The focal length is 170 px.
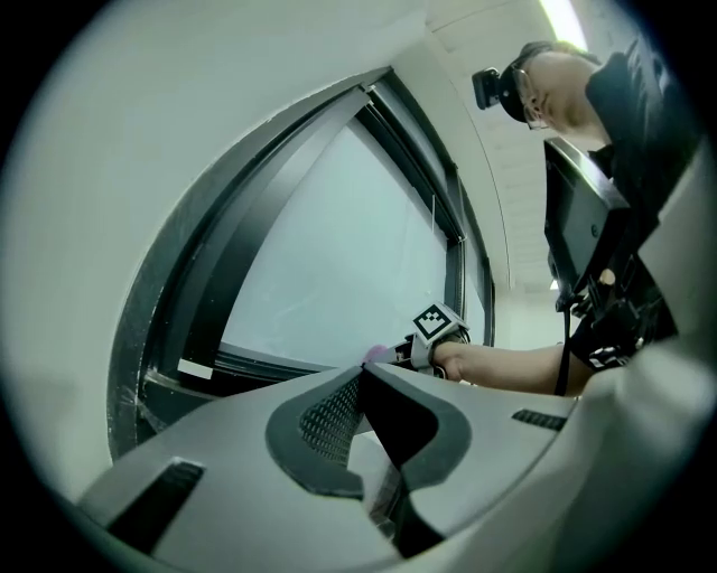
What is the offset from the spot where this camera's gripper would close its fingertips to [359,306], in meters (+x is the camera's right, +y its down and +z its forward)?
(-0.011, -0.008, 0.285)

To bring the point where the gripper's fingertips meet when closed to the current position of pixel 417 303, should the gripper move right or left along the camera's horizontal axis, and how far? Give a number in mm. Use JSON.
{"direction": "right", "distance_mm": 202}

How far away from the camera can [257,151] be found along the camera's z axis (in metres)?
0.154

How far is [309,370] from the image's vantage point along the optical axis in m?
0.268

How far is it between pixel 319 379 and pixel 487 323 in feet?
9.973

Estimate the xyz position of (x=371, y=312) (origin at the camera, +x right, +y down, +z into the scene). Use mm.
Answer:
(28, 66, 424)

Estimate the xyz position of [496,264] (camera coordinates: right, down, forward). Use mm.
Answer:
(2297, -372, 2384)

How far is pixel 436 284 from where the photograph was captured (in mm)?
755

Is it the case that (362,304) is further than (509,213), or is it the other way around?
(509,213)

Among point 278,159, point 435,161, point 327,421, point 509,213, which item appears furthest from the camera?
point 509,213

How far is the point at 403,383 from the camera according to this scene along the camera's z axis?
0.079 meters

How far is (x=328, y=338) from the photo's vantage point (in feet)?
1.077

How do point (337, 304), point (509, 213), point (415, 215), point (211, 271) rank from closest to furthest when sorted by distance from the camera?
point (211, 271) → point (337, 304) → point (415, 215) → point (509, 213)

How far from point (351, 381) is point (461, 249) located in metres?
0.988

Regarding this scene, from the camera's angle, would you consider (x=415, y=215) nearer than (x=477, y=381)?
No

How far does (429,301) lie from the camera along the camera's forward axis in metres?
0.686

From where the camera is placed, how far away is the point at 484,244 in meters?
2.066

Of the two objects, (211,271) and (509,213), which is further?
(509,213)

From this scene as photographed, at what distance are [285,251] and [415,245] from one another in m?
0.495

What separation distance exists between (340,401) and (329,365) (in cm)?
27.0

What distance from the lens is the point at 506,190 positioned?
49.14 inches

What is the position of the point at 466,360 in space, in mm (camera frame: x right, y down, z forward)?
(175, 123, 239)

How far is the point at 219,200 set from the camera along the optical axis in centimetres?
13.6

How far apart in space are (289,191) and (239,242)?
99 millimetres

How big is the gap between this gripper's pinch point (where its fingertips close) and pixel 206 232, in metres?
0.207

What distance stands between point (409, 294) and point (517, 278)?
3411 mm

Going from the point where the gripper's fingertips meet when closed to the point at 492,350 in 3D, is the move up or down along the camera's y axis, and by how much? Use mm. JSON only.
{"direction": "down", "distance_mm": 54}
